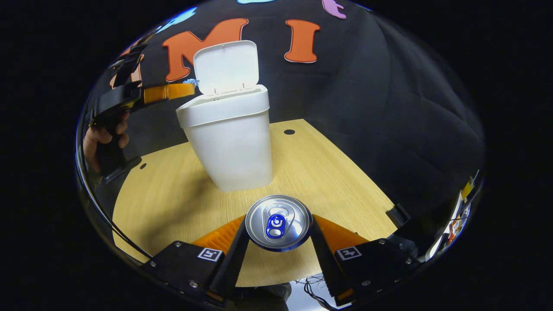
Tell me which of the surface at [239, 222] and the surface at [338, 177] sits nearer to the lens. Reply in plain English. -> The surface at [239, 222].
Pick the farther one: the surface at [330, 153] or the surface at [347, 136]. Reply in plain English. -> I think the surface at [347, 136].
I'd like the distance from the camera to the surface at [274, 167]. Reply in plain English. -> Looks like 43.2 cm.
I need to know: is the surface at [393, 161] nearer the camera than the surface at [236, 106] is? (yes/no) -> no
From the surface at [239, 222], how far is the surface at [274, 167]? Reply in plain English. -> Around 30.9 cm.
